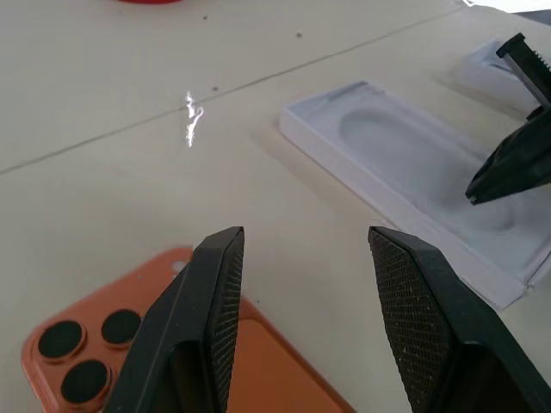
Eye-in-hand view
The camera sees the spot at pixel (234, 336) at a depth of 3 in.
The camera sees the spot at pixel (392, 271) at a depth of 3 in.
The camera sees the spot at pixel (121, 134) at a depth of 9 in.
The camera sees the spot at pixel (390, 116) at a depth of 11 in.
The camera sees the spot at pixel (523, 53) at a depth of 7 in.
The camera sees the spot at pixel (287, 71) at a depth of 13 in.
